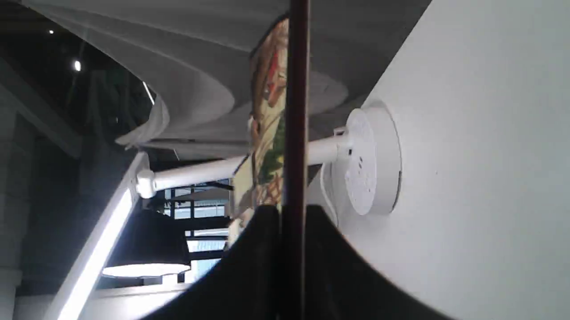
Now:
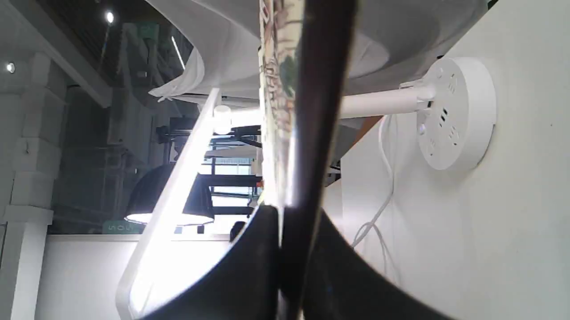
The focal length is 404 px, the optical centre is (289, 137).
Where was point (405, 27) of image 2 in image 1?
[359, 65]
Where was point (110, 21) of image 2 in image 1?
[78, 69]
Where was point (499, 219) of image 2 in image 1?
[412, 261]
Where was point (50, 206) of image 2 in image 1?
[19, 265]
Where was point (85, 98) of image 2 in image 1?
[54, 149]
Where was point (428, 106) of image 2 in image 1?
[349, 153]
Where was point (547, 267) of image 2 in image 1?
[448, 308]
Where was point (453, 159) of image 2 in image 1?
[369, 205]
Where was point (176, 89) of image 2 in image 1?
[142, 136]
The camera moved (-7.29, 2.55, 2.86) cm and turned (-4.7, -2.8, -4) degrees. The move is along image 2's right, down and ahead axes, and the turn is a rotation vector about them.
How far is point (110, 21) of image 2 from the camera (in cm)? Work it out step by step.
In image 1: (78, 69)
Lens distortion: small
With the camera's turn undone = (78, 69) rotated by (4.7, 2.8, 4) degrees = (105, 23)
Shift in x = 105 − 110 = -5 px, too small to triangulate
Estimated depth ≈ 495.9 cm
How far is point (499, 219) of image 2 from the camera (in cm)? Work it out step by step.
In image 1: (412, 261)
Lens distortion: small
With the camera's turn undone = (412, 261) rotated by (4.7, 2.8, 4) degrees = (423, 236)
Shift in x = 423 − 499 = -76 px
Pixels from centre = 423 − 289 = 134 px
Depth = (focal length × move right − pixels from centre × move ahead) ÷ shift = (404 × (-7.29) − 134 × 2.86) ÷ (-76) = (-2945.16 − 383.24) ÷ (-76) = -3328.4 ÷ (-76) = 43.8 cm
